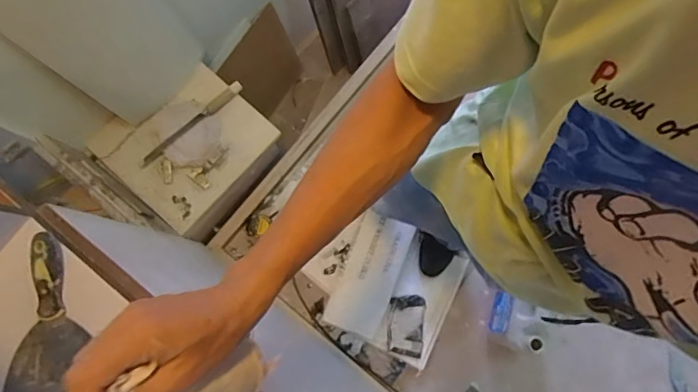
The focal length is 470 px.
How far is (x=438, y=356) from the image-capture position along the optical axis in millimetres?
1266

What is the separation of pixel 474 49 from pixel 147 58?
1.05m

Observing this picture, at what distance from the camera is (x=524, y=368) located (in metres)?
1.29

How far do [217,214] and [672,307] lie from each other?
1.11 metres

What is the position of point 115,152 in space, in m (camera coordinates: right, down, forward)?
(-0.593, -0.110, 1.203)

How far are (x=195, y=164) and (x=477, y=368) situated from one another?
921 mm

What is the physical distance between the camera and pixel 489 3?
260 millimetres

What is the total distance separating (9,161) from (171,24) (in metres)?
0.47

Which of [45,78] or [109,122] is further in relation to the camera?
[109,122]

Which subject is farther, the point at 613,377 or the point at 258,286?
the point at 613,377

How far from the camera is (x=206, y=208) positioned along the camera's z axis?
1.18 meters

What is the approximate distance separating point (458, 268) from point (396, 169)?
3.155ft

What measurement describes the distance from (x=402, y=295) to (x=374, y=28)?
3.115ft

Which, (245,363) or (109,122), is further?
(109,122)

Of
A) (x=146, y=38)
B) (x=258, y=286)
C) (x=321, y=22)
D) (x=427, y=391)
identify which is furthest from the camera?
(x=321, y=22)

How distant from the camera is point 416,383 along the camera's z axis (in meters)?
1.24

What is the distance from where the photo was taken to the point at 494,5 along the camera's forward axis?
0.847 ft

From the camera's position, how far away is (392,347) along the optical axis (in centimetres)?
126.9

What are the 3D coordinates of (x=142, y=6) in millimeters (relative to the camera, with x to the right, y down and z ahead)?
(-454, -416, 1043)

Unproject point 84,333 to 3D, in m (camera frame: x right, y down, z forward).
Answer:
(-0.340, 0.178, 0.610)

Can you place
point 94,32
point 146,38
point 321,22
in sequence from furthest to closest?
point 321,22, point 146,38, point 94,32

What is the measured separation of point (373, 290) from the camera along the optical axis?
1.30m

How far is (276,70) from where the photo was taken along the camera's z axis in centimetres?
169.4
